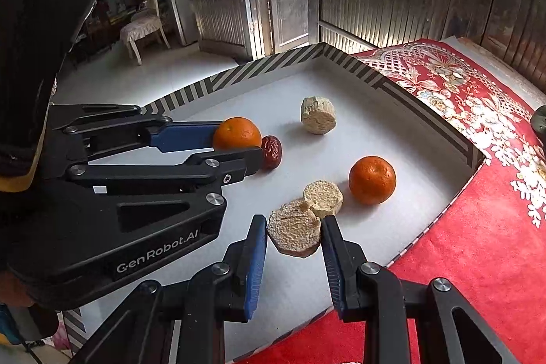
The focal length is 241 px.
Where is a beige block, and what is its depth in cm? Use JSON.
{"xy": [317, 115], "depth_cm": 19.3}
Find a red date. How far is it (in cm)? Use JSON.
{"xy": [272, 151], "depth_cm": 18.2}
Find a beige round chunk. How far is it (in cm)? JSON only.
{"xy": [294, 233], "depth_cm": 10.9}
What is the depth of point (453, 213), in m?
0.157
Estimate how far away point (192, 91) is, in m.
0.219
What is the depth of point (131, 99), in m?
1.689
